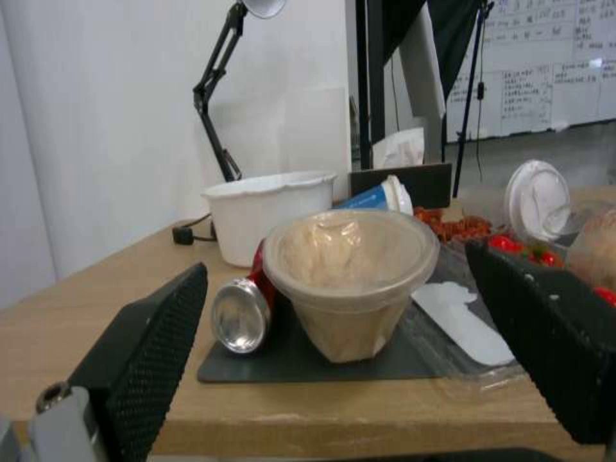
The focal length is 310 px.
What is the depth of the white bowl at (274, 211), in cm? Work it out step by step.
Real size ~ 18.1 cm
Opposite edges: (216, 231), (332, 192)
Size in pixels = sqrt((332 - 216)**2 + (231 - 192)**2) = 122 px
Depth = focal length * real size / size in pixels = 310 * 18.1 / 122 = 46.0 cm
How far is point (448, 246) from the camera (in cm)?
37.4
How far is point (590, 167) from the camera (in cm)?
264.5
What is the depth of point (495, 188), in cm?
44.5
